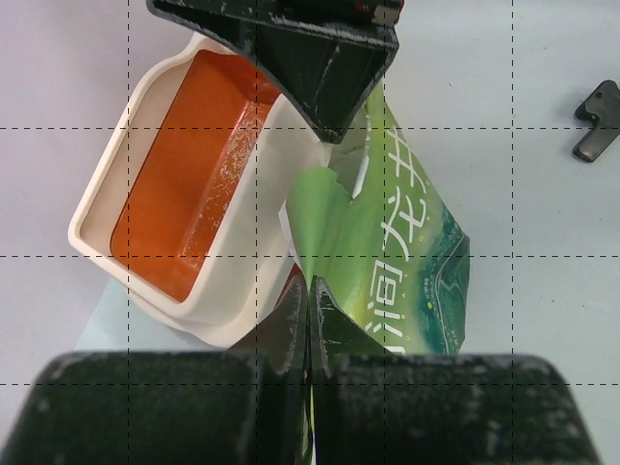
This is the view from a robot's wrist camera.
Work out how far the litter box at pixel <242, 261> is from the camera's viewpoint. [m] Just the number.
0.355
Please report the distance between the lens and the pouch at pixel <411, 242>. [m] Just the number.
0.246
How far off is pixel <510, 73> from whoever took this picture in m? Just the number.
0.418
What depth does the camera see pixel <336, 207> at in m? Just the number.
0.178
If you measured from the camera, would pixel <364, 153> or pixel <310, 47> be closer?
pixel <310, 47>
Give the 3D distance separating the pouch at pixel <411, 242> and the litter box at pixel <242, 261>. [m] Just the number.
0.171
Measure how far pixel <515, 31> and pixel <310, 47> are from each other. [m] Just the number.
0.378
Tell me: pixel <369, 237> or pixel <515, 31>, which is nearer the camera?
pixel <369, 237>
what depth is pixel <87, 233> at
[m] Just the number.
0.453
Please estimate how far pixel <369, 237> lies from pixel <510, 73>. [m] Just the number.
0.339
